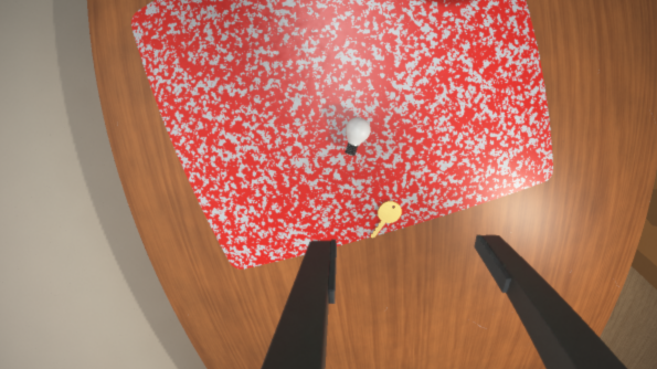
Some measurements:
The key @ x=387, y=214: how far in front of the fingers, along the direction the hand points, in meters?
0.236

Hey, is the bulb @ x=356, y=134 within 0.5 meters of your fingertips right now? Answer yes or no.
yes

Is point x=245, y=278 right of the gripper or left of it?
left

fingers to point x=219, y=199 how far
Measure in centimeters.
30.7

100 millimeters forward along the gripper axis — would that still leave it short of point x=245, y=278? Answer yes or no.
yes

